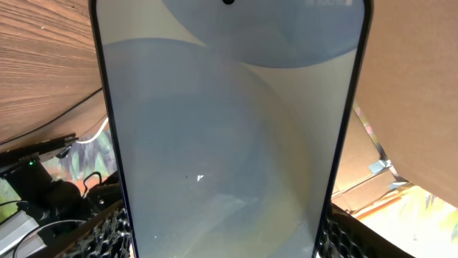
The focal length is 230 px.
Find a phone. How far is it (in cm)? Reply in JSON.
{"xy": [230, 72], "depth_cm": 6.6}
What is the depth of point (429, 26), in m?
0.363
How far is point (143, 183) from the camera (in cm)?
7.9
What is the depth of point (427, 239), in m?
0.951
